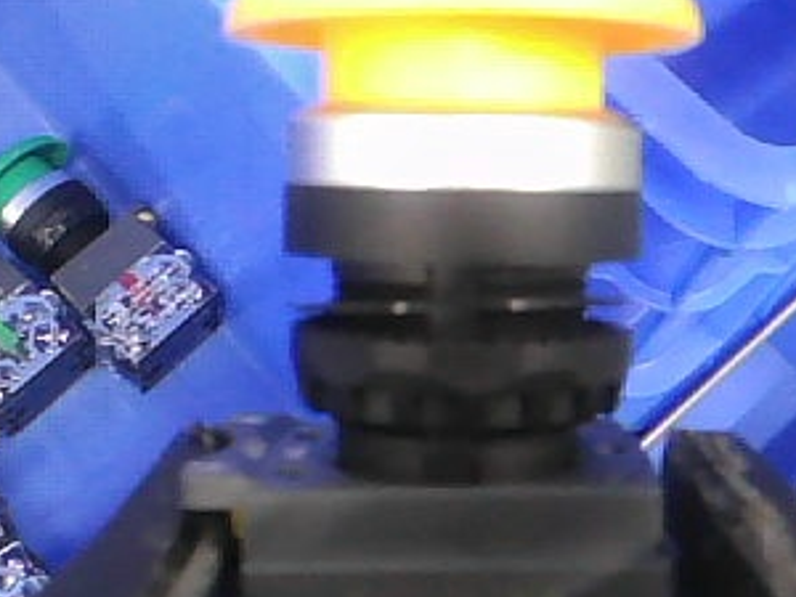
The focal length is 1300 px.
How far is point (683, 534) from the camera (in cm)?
9.3
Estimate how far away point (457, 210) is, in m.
0.084
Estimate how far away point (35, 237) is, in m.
0.383
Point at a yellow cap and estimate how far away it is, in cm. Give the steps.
Location: (423, 25)
Opposite edges: (226, 24), (701, 31)
Size in pixels = sqrt((701 - 226)^2 + (31 - 24)^2) = 475 px
True size ≈ 3.2 cm
Depth = focal length * true size / size in pixels = 1300 * 3.2 / 475 = 8.8 cm
